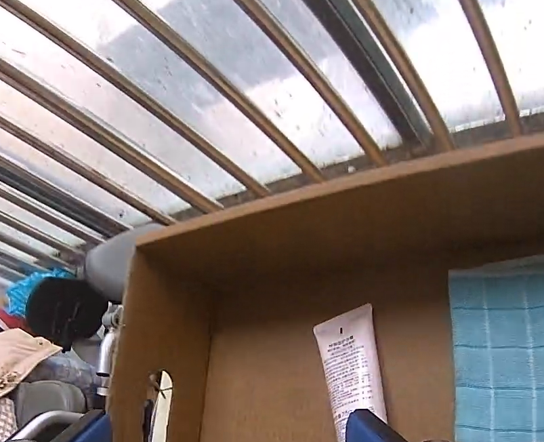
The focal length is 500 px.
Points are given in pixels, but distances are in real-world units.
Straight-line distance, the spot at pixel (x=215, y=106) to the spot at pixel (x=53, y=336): 63.3cm.
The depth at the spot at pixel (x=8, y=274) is 143.1cm.
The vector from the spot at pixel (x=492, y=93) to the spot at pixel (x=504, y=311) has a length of 48.8cm.
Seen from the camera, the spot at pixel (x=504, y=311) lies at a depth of 30.8cm.
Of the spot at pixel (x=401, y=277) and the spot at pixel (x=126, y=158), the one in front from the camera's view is the spot at pixel (x=401, y=277).
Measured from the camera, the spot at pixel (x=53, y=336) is 101.7cm away.
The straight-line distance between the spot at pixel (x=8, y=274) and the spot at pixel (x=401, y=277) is 140.8cm.
